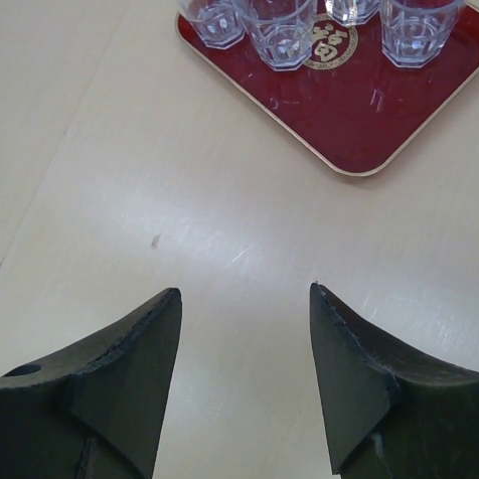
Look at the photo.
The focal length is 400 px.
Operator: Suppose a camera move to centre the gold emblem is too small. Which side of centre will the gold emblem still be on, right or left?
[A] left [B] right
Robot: [B] right
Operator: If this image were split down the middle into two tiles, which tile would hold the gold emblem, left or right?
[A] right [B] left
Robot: [A] right
